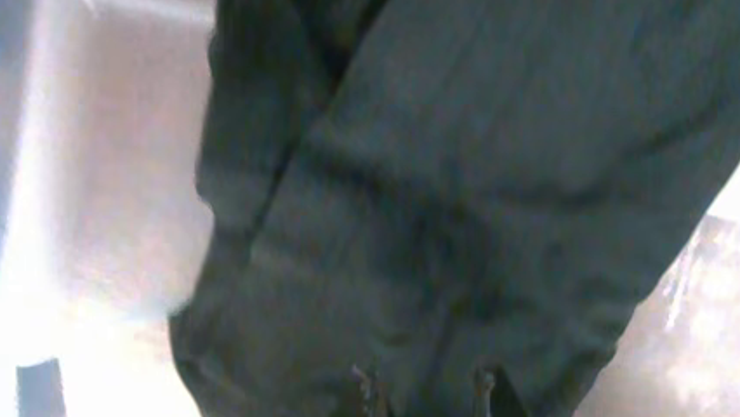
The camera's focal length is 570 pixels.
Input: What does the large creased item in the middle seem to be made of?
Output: Fabric
Input: How far do you reckon pixel column 431, row 190 is from the black garment at column 483, row 158? Round it.
Output: 0.02 m
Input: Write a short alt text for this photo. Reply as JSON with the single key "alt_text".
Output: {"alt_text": "Blurry close-up of a dark, creased piece of cloth against a pale, brightly lit background"}
Input: Please compute the straight-line distance between pixel column 614, row 261 and pixel column 105, row 308. Round it.
Output: 0.21 m
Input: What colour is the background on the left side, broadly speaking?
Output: Pale, whitish grey
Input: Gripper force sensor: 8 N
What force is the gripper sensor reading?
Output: 8 N
Input: what is distance of pixel column 480, row 237 to the camera
Round it.
Output: 0.19 m
